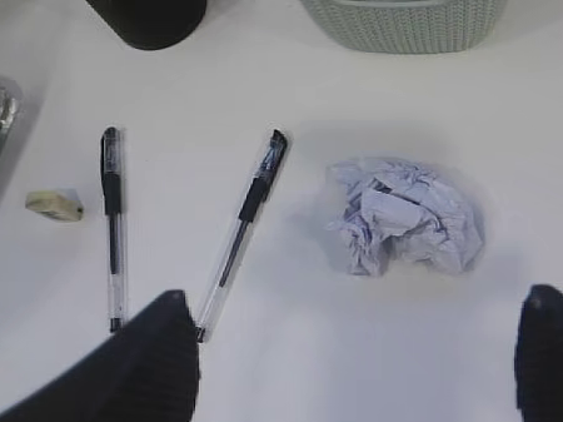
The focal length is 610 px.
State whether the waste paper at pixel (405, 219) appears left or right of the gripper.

right

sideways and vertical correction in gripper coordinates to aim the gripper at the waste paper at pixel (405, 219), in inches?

1.4 in right, then 3.8 in down

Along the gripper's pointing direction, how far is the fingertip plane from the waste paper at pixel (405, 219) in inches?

about 8.3 in

